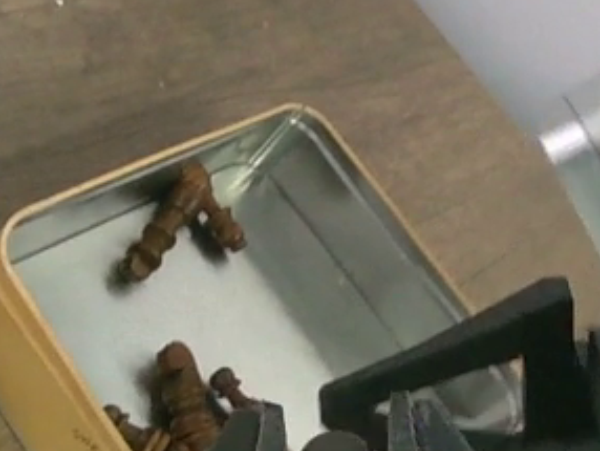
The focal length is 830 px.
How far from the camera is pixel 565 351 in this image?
22.7cm

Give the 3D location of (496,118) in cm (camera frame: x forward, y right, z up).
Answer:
(60.9, 14.8, 8.1)

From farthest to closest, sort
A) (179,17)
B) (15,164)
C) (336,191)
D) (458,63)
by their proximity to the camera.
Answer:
(458,63)
(179,17)
(336,191)
(15,164)

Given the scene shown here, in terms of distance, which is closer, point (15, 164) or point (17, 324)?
point (17, 324)

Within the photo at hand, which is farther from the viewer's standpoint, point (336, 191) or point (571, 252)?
point (571, 252)

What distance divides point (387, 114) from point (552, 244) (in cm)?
14.7

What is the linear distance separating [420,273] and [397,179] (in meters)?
0.112

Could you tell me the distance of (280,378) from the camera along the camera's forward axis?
0.380 m

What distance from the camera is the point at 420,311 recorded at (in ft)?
1.352

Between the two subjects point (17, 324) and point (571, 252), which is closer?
point (17, 324)

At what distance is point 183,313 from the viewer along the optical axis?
370mm

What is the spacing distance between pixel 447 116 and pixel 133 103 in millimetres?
245

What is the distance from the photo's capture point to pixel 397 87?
557 mm

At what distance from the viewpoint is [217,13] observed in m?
0.493

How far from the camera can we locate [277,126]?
15.97 inches

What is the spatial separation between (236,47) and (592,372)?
0.331 m

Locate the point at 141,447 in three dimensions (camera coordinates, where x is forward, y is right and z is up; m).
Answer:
(0.310, -0.057, -0.080)

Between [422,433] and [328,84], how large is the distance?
0.446 meters

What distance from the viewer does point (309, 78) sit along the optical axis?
1.670 ft

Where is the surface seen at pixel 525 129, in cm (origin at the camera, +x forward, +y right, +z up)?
(66.5, 18.6, 8.0)

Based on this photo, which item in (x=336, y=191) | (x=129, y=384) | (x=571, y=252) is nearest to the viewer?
(x=129, y=384)

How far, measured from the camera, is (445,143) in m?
0.554

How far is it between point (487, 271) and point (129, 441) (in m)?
0.267
